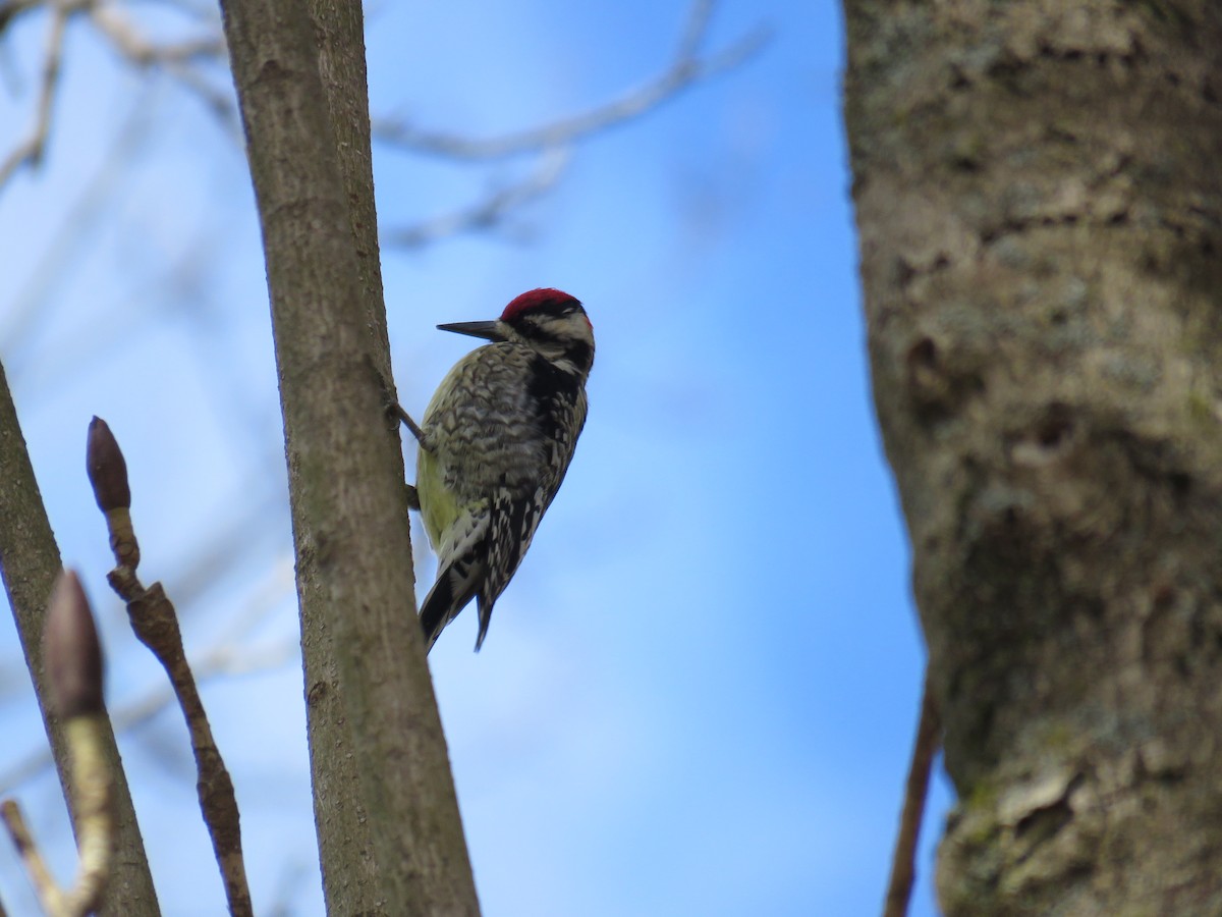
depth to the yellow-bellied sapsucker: 100.1 centimetres
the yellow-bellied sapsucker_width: 8.1 centimetres
